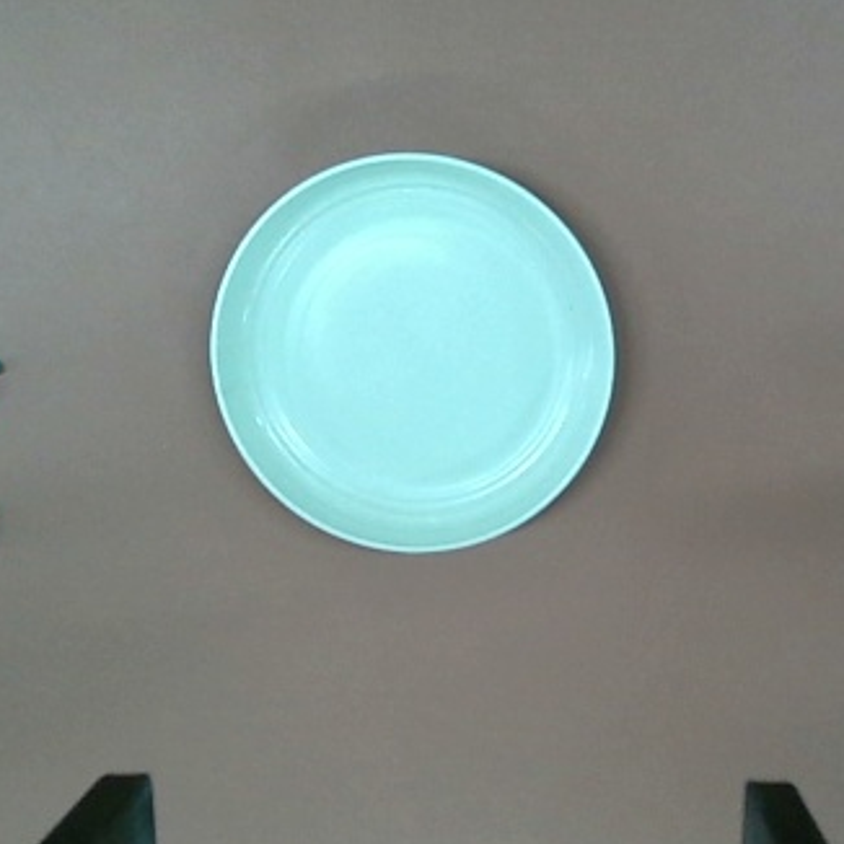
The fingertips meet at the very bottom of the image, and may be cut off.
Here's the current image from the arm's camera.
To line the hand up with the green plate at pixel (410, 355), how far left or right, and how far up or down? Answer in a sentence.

Correction is 1.7 inches left and 2.4 inches up.

